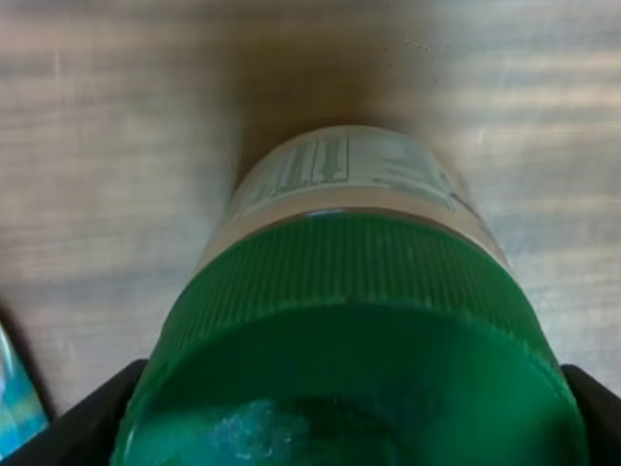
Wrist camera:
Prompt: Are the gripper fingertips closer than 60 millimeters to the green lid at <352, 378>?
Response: yes

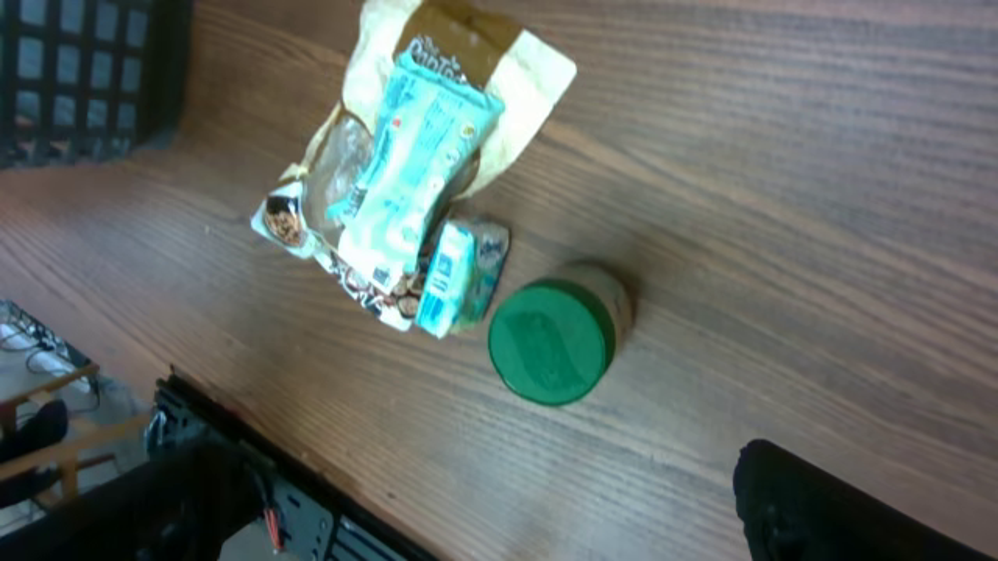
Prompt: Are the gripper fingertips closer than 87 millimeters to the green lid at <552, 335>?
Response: no

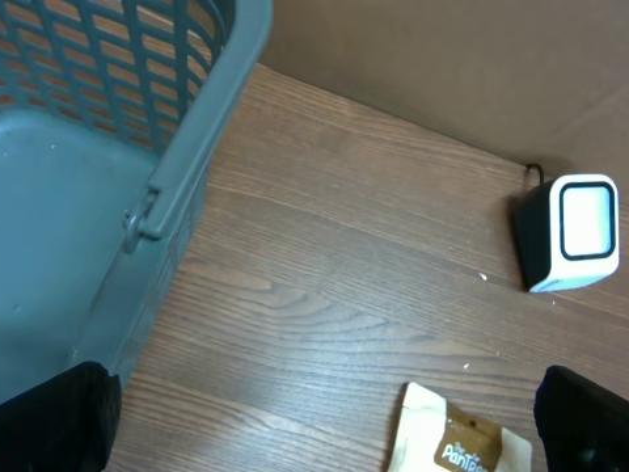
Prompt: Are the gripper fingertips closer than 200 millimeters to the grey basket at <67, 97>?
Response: no

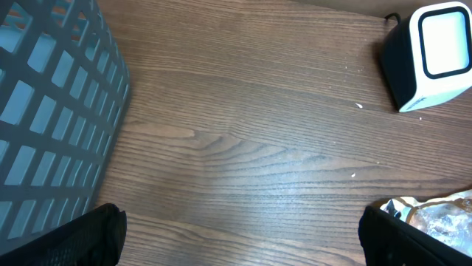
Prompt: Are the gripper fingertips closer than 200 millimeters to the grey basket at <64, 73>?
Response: yes

